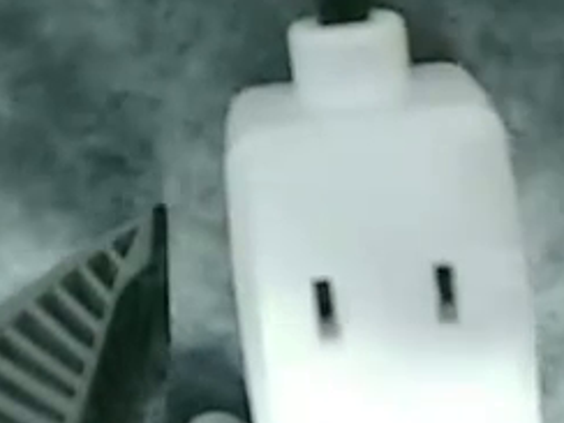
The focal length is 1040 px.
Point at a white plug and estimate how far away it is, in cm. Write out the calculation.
Pixel: (377, 239)
Edge pixels: (236, 301), (525, 265)
Apparent size = √((525 − 236)² + (301 − 265)²) = 291 px
Real size ≈ 2.9 cm
Distance = focal length × real size / apparent size = 1040 × 2.9 / 291 = 10.4 cm
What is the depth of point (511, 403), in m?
0.108
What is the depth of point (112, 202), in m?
0.122
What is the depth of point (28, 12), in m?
0.113
